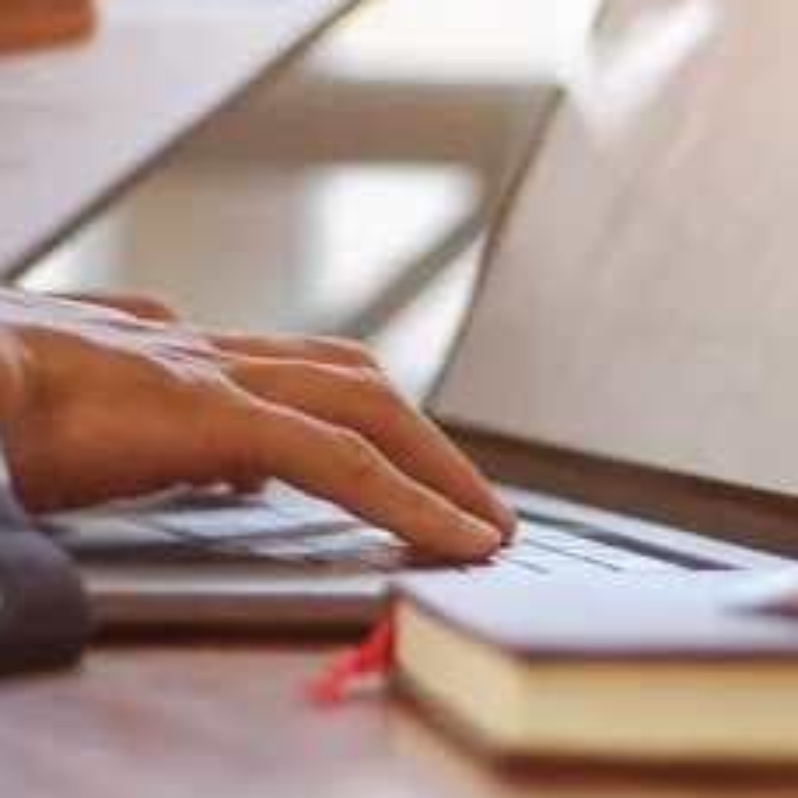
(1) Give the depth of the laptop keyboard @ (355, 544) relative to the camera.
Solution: 108.1 centimetres
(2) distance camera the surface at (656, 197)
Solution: 127.8 centimetres
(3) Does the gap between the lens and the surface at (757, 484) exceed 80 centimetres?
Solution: yes
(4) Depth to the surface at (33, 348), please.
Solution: 105.6 centimetres
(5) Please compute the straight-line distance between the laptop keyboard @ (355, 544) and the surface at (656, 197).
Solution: 23.1 centimetres
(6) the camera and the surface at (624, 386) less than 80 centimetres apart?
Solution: no
